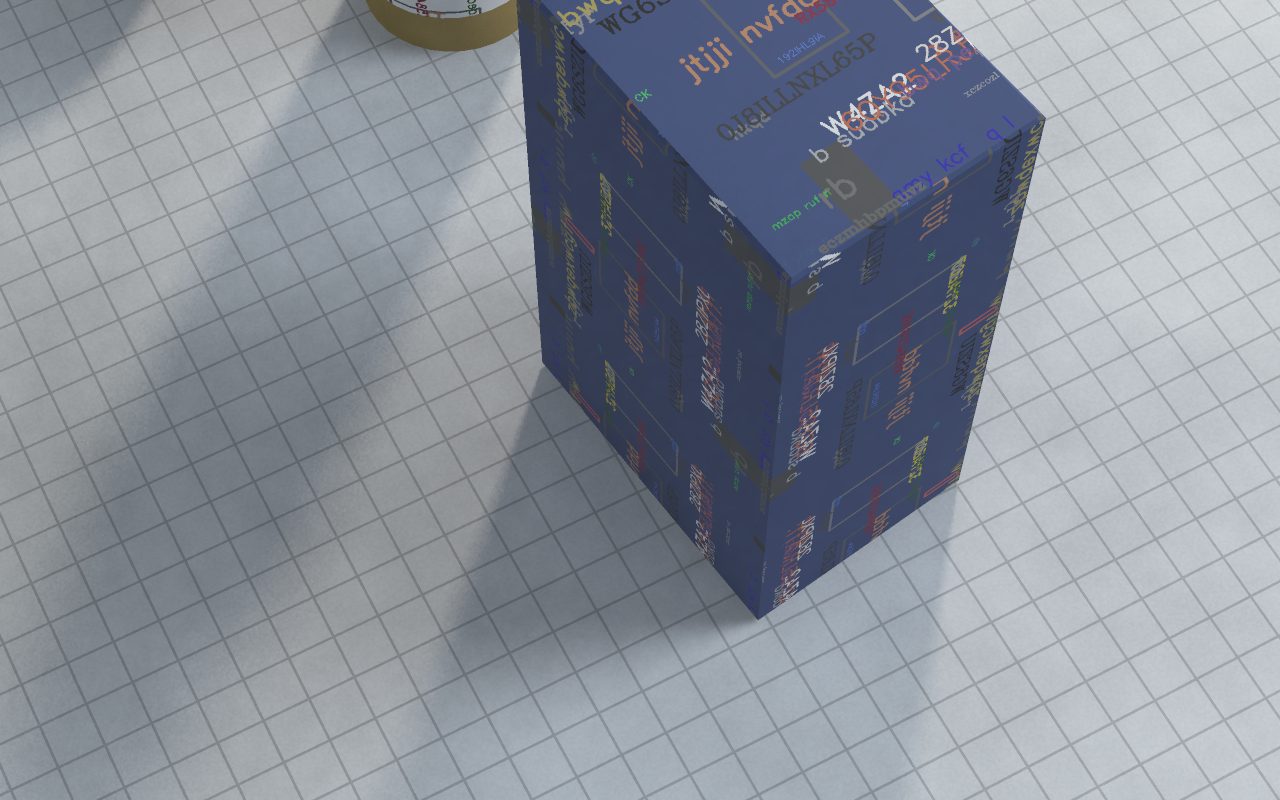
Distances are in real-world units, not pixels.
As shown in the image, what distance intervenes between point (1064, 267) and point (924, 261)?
16.1cm

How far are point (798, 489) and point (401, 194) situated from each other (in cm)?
16.4

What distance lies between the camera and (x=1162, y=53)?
0.691 metres

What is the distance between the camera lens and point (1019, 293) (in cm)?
65.5

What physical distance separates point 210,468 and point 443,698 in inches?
3.36

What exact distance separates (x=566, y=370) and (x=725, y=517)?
0.219 feet

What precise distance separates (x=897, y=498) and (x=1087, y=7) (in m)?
0.170

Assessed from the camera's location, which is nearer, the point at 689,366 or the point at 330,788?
the point at 689,366

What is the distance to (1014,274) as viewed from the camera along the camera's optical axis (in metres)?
0.658

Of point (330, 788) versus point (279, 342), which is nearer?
point (330, 788)

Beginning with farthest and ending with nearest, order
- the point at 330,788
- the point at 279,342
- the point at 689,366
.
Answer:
1. the point at 279,342
2. the point at 330,788
3. the point at 689,366

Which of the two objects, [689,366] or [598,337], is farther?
[598,337]

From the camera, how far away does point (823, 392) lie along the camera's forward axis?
0.526m

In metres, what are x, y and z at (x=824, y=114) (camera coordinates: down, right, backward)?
(-0.055, 0.036, -0.492)

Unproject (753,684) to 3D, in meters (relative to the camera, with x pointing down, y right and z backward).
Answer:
(0.067, 0.027, -0.604)

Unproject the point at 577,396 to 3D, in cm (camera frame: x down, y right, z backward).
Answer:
(-0.1, -1.6, -63.5)

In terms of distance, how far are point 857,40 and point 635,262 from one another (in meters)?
0.073

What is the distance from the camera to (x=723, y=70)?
19.56 inches

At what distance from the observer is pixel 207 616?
24.12 inches

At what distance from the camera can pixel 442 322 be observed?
2.137ft

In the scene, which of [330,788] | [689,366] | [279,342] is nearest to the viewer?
[689,366]

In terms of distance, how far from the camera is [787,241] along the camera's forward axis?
1.568 feet

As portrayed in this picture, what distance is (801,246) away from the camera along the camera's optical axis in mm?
477
